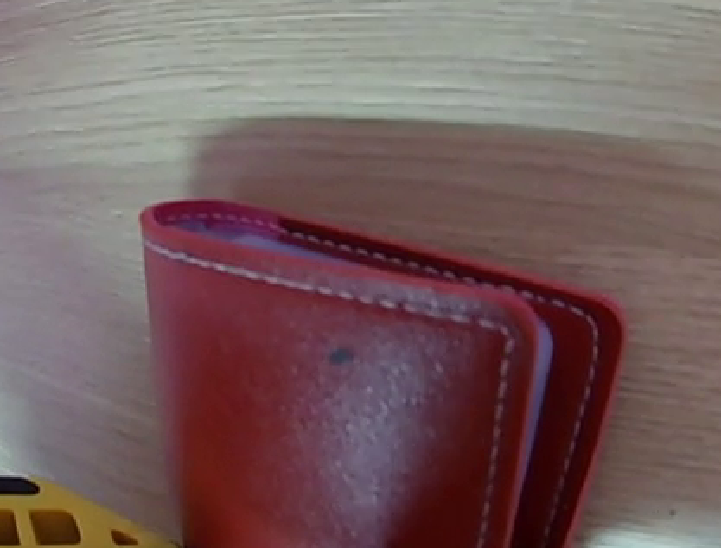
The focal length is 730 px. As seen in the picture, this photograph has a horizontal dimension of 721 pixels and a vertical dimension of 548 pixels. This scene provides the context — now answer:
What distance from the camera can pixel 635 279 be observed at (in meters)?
0.096

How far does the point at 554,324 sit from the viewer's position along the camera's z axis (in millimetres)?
96

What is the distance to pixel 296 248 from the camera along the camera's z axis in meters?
0.121

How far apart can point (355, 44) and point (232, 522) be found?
8.4cm

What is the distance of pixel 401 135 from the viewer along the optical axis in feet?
0.354

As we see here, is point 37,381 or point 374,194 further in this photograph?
point 37,381

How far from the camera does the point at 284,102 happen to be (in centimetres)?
11.6

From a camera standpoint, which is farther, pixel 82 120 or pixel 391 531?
pixel 82 120

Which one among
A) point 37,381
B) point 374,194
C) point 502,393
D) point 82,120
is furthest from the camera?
point 37,381

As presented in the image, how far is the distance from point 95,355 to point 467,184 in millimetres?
95

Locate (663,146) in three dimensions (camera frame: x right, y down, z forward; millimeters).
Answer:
(40, -17, 90)

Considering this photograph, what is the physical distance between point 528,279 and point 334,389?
0.031 m

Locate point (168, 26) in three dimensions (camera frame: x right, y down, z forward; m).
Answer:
(-0.034, -0.045, 0.124)

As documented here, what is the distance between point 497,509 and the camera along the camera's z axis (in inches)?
3.70

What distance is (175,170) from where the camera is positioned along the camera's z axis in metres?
0.131

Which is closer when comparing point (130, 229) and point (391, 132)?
point (391, 132)

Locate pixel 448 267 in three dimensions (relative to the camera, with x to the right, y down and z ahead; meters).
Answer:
(0.013, -0.001, 0.108)

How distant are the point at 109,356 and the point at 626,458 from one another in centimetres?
10.8

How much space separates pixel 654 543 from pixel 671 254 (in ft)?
0.150

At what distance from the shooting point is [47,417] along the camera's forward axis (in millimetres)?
171

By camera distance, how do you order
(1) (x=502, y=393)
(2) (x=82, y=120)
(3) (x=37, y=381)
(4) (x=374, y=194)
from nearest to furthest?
(1) (x=502, y=393), (4) (x=374, y=194), (2) (x=82, y=120), (3) (x=37, y=381)

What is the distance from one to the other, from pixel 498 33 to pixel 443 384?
0.049 meters

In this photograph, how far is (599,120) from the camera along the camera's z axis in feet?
0.305
